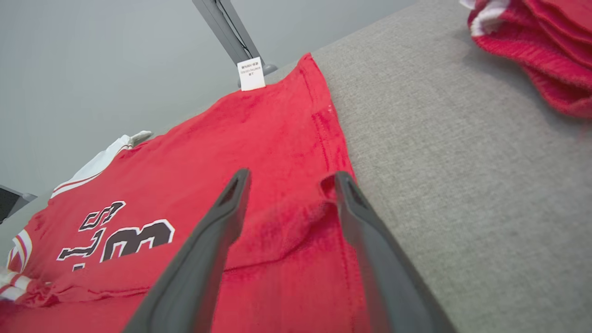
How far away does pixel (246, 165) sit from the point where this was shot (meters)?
0.184m
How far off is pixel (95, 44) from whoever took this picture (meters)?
0.478m
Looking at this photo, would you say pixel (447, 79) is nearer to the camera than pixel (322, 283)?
no
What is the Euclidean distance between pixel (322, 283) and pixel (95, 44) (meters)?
0.668m
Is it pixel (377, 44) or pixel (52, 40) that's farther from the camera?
pixel (52, 40)
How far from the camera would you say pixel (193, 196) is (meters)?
0.184m
